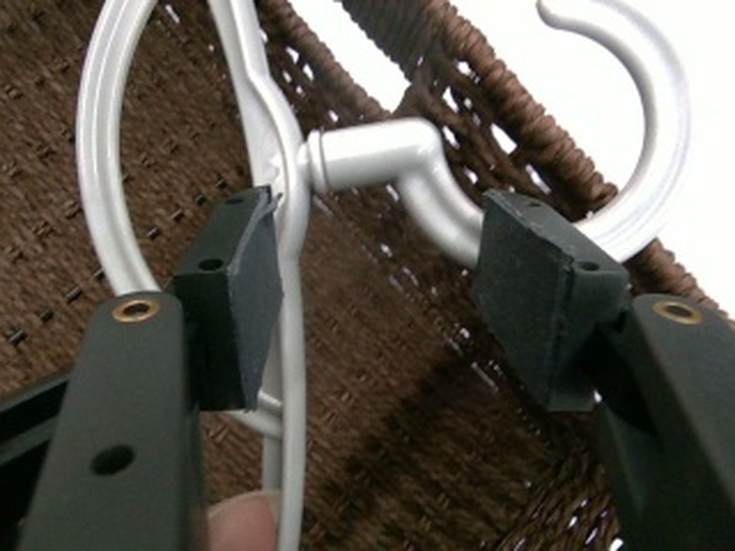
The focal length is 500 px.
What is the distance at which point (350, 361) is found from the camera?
20.6 cm

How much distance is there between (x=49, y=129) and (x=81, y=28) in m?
0.048

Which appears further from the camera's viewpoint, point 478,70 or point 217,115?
point 217,115

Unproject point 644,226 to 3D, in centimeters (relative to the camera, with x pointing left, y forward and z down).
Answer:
(-5.6, 10.2, -1.0)

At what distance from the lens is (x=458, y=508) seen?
206 millimetres

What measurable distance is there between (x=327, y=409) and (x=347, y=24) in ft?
0.600

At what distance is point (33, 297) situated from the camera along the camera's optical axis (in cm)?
18.0

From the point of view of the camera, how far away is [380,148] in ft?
0.340

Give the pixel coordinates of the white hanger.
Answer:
(290, 230)

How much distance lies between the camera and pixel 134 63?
0.207 metres

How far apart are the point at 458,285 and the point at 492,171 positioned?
0.215 ft

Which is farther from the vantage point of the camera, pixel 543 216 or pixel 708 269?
pixel 708 269

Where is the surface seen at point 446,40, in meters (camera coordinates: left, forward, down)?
(-0.018, 0.115, -0.054)

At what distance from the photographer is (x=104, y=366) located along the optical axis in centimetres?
6.5

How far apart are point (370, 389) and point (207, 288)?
0.138 metres

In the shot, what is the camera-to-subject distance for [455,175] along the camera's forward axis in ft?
0.472

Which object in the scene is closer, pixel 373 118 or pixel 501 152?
pixel 501 152

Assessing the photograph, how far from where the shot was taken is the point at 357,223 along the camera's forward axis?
0.699ft
